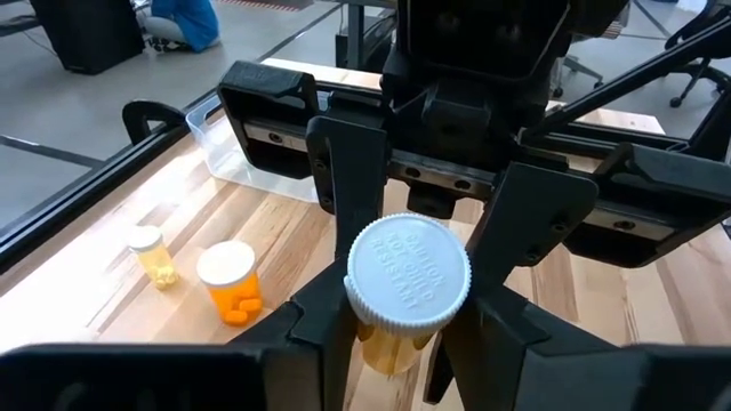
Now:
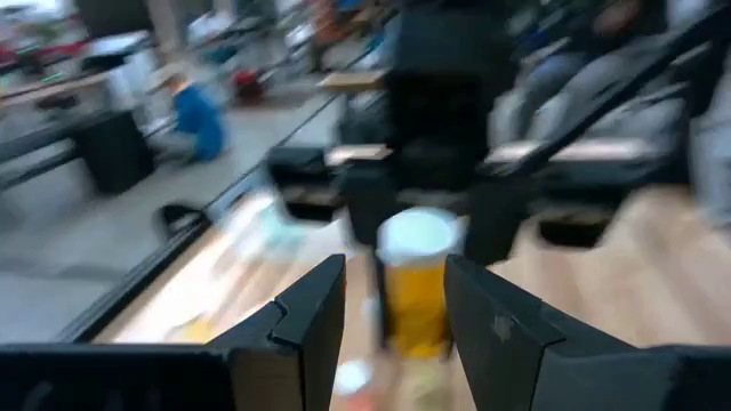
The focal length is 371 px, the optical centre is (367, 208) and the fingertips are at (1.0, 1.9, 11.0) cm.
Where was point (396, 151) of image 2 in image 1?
[400, 97]
